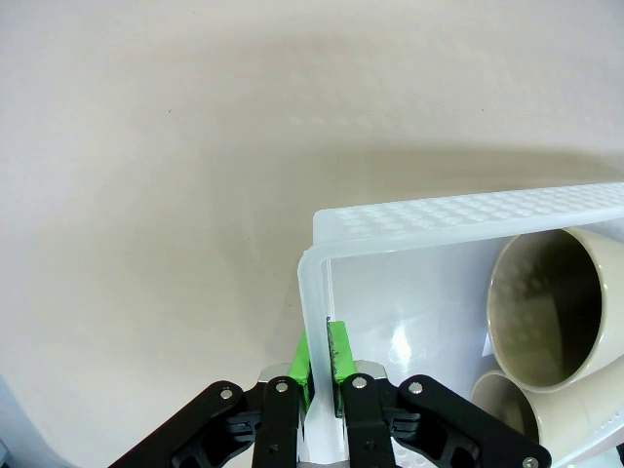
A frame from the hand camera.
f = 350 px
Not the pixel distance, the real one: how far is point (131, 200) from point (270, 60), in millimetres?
126 millimetres
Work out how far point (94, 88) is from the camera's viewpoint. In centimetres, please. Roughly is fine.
18 centimetres
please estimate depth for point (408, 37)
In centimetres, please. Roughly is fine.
17 centimetres
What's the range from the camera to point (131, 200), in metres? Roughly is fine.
0.21 metres
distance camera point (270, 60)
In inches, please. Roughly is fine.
7 inches
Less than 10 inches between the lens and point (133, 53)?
yes
